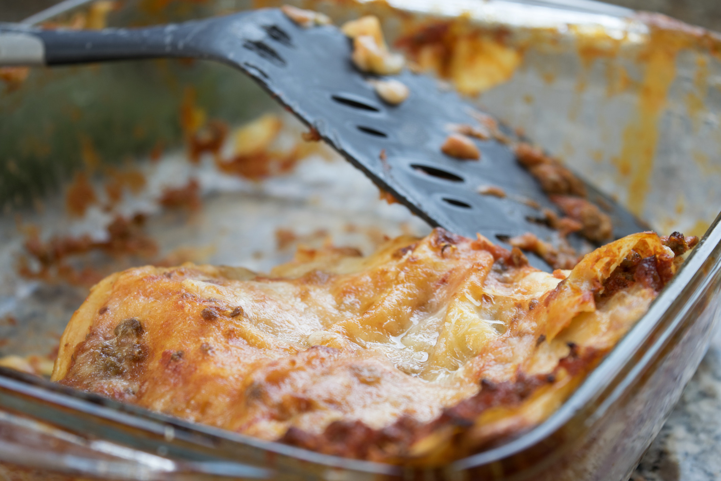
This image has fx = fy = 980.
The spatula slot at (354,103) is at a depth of 11 inches.
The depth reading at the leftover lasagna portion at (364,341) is 9 inches.
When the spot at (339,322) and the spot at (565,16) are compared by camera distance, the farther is the spot at (565,16).
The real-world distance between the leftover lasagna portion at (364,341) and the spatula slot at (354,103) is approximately 4 inches.
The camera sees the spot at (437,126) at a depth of 11 inches.
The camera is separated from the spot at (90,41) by 12 inches.
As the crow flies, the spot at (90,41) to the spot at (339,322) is 5 inches.
